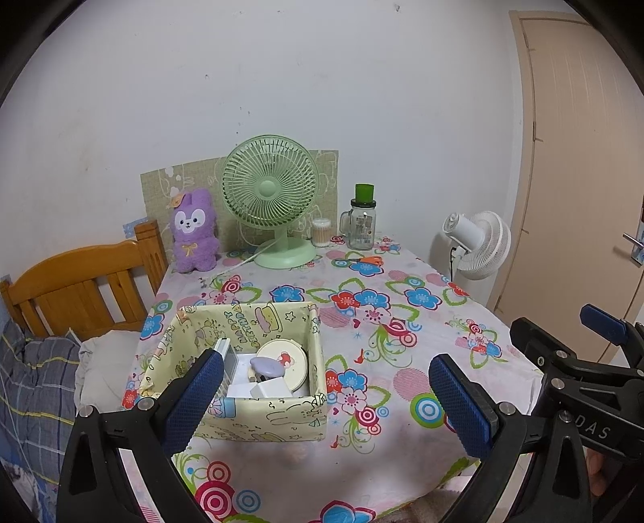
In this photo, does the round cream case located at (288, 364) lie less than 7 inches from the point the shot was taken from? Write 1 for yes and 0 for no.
0
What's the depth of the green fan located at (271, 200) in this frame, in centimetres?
Somewhere near 48.7 centimetres.
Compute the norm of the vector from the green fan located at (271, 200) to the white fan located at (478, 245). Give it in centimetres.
Straight line: 75.9 centimetres.
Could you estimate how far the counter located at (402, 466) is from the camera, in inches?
Somewhere near 8.3 inches.
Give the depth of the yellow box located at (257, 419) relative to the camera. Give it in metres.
0.198 metres.
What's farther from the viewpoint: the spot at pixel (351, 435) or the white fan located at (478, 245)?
The white fan located at (478, 245) is more distant.
